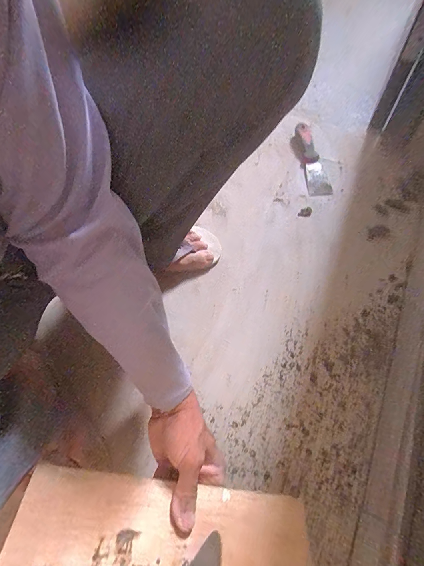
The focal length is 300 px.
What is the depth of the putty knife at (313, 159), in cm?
65.5
